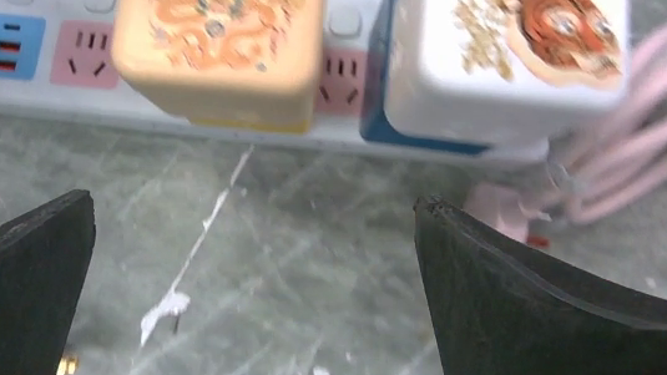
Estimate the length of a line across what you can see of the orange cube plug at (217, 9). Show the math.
Physical span ≈ 5.5 cm
Edge pixels: (117, 1), (321, 18)
Span in pixels = √((321 - 117)² + (18 - 1)²) = 205 px
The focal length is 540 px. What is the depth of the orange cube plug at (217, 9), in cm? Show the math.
Depth = focal length · physical span / span in pixels = 540 · 5.5 / 205 = 14.5 cm
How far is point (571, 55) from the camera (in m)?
0.143
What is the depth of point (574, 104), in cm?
14.2
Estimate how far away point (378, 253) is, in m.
0.275
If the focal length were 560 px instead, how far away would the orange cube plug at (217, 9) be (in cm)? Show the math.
Depth = focal length · physical span / span in pixels = 560 · 5.5 / 205 = 15.0 cm
